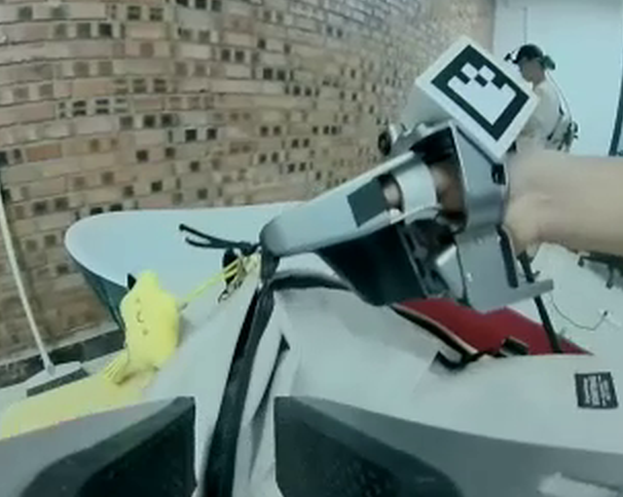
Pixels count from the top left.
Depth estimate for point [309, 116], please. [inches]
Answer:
57 inches.
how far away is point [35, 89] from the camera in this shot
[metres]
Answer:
0.61 metres.
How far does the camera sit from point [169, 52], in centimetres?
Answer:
87 centimetres.
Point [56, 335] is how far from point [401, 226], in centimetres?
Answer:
130 centimetres.
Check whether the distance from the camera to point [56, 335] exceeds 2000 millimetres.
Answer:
Nope.
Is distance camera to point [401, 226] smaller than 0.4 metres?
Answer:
Yep.
